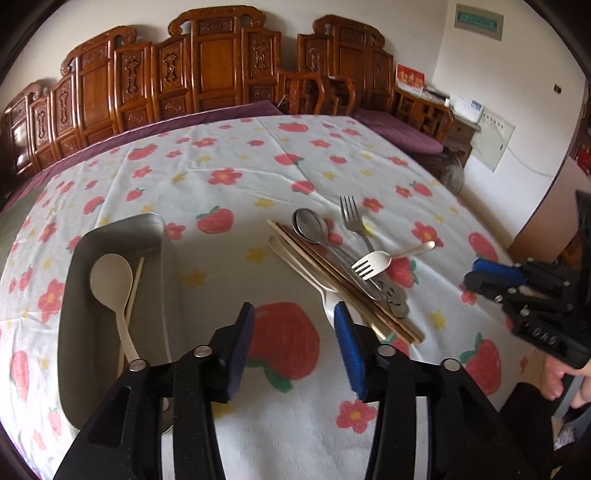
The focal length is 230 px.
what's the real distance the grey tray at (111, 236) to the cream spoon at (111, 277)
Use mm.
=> 47 mm
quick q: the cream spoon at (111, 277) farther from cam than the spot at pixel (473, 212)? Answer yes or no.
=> No
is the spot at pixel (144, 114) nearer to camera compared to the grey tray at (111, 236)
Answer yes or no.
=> No
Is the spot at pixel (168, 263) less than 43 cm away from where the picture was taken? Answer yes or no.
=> Yes
